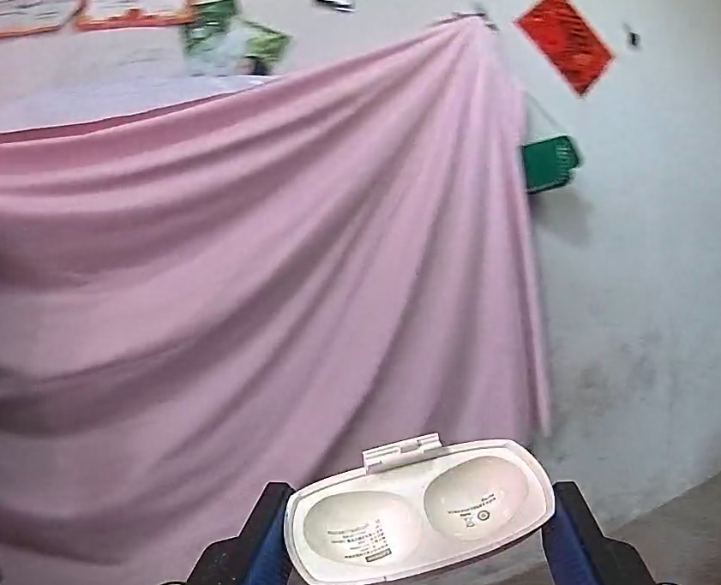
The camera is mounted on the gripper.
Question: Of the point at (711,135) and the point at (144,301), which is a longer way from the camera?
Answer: The point at (711,135)

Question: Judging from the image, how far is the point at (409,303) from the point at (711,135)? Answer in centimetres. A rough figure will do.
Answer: About 166 centimetres

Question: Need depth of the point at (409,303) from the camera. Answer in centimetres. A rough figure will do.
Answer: About 109 centimetres

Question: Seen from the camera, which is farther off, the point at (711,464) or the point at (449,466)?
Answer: The point at (711,464)

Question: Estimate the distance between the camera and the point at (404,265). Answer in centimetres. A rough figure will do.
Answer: About 111 centimetres

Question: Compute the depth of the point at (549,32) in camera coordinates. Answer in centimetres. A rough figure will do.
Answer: About 144 centimetres

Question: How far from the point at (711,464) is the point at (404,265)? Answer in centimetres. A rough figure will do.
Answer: About 150 centimetres

